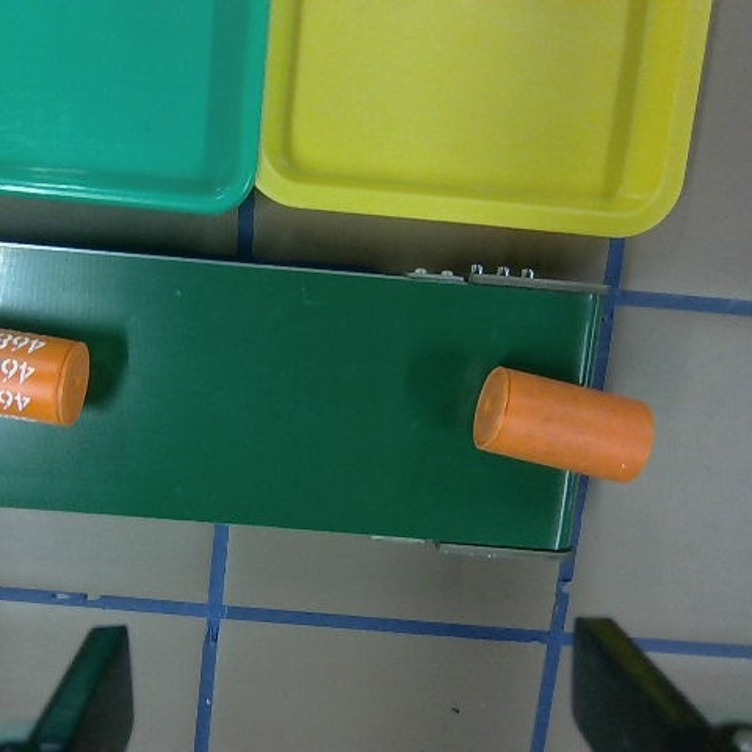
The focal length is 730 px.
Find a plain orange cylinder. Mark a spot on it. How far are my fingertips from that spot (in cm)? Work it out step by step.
Where the fingertips would meet: at (346, 638), depth ≈ 16.0 cm
Plain orange cylinder: at (535, 419), depth ≈ 38.4 cm
Forward = object depth - fingertip depth = 38.4 - 16.0 = 22.4 cm
Right of the fingertips ≈ 11.6 cm
Down from the fingertips ≈ -3.5 cm
Distance = sqrt(forward^2 + right^2 + down^2) = sqrt(22.4^2 + 11.6^2 + (-3.5)^2) = 25.5 cm
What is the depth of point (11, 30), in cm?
44.0
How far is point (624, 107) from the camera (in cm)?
44.7
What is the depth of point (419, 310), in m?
0.405
